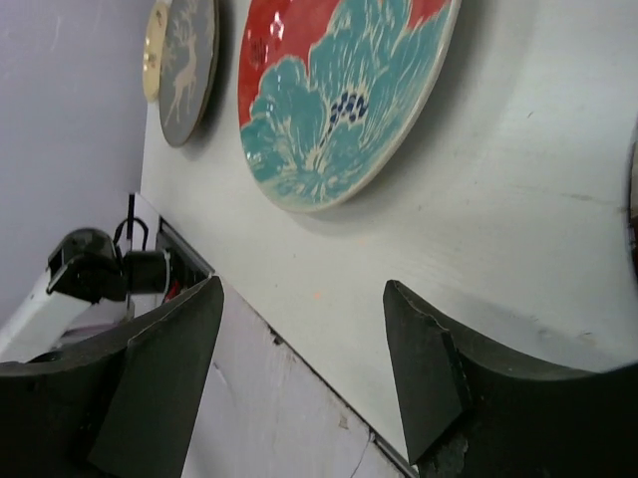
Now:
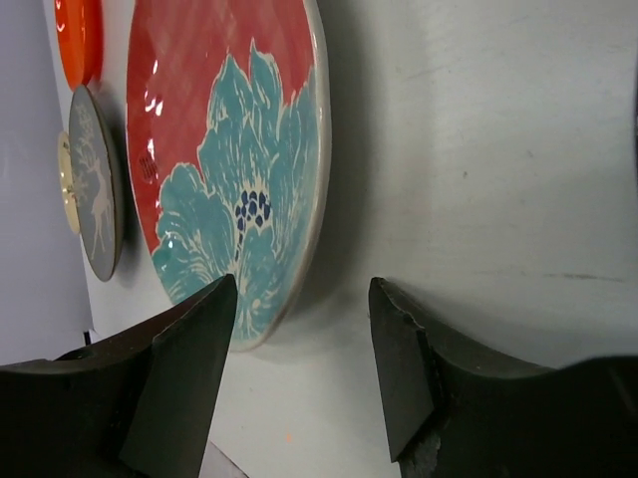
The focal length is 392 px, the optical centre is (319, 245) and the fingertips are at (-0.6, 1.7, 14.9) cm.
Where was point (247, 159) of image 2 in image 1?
[357, 66]
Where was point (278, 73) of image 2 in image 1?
[411, 1]
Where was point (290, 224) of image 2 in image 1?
[383, 123]
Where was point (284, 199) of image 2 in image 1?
[382, 103]
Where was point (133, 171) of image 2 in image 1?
[242, 52]
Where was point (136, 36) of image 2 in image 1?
out of view
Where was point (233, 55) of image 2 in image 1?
out of view
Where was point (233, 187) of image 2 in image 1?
[336, 87]
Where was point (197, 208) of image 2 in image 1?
[294, 98]
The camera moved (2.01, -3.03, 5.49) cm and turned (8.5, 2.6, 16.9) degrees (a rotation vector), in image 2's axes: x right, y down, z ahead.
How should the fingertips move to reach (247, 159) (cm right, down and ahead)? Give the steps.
Match in image 1: (357, 66)
Lens distortion: small
With the camera's turn undone = (357, 66) rotated by (-8.5, -2.6, -16.9) degrees = (295, 131)
Disparity in x = 295 - 247 = 48 px
Pixels from centre = 295 - 319 = -24 px
Depth = (focal length × move right - pixels from centre × move ahead) / disparity = (392 × 2.01 - (-24) × 5.49) / 48 = (787.92 - (-131.76)) / 48 = 919.68 / 48 = 19.2 cm
Right of the camera = (x - centre x) × depth / focal length = (247 - 319) × 19.2 / 392 = -3.5 cm
Down from the camera = (y - centre y) × depth / focal length = (159 - 245) × 19.2 / 392 = -4.2 cm
Offset = (right, down, depth) - fingertips = (-3.5, -4.2, 19.2) - (-0.6, 1.7, 14.9) = (-2.9, -5.9, 4.3) cm
Between the fingers? no
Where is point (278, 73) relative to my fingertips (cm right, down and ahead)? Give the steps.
Match in image 1: (411, 1)
Lens distortion: small
With the camera's turn undone = (411, 1) rotated by (-8.5, -2.6, -16.9) degrees = (326, 64)
Disparity in x = 326 - 278 = 48 px
Pixels from centre = 326 - 319 = 7 px
Depth = (focal length × move right - pixels from centre × move ahead) / disparity = (392 × 2.01 - 7 × 5.49) / 48 = (787.92 - 38.43) / 48 = 749.49 / 48 = 15.6 cm
Right of the camera = (x - centre x) × depth / focal length = (278 - 319) × 15.6 / 392 = -1.6 cm
Down from the camera = (y - centre y) × depth / focal length = (73 - 245) × 15.6 / 392 = -6.8 cm
Offset = (right, down, depth) - fingertips = (-1.6, -6.8, 15.6) - (-0.6, 1.7, 14.9) = (-1.0, -8.5, 0.7) cm
Between the fingers? no
